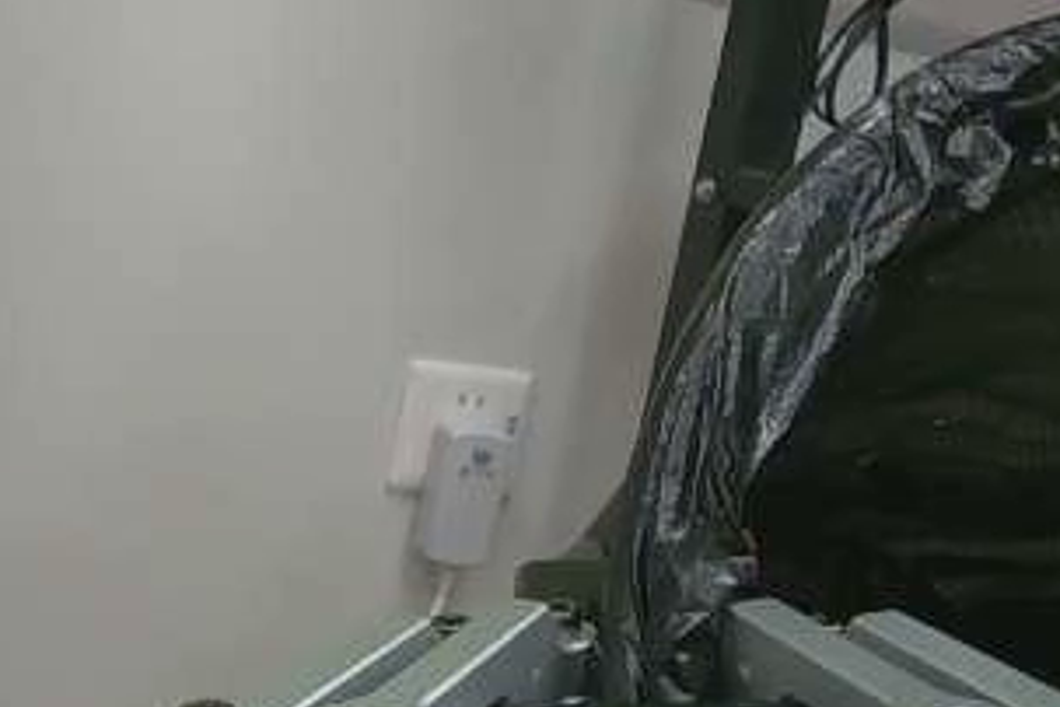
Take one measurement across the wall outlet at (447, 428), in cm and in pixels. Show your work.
True size ≈ 8.0 cm
Opposite edges: (397, 423), (518, 437)
Size in pixels = √((518 − 397)² + (437 − 423)²) = 122 px
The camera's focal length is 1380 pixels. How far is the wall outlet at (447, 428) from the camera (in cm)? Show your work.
Depth = focal length × true size ÷ size in pixels = 1380 × 8.0 ÷ 122 = 90.5 cm
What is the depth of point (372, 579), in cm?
87.6
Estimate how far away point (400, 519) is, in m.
0.875
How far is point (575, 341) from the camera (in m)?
0.905
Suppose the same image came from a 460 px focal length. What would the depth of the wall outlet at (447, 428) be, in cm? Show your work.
Depth = focal length × true size ÷ size in pixels = 460 × 8.0 ÷ 122 = 30.2 cm
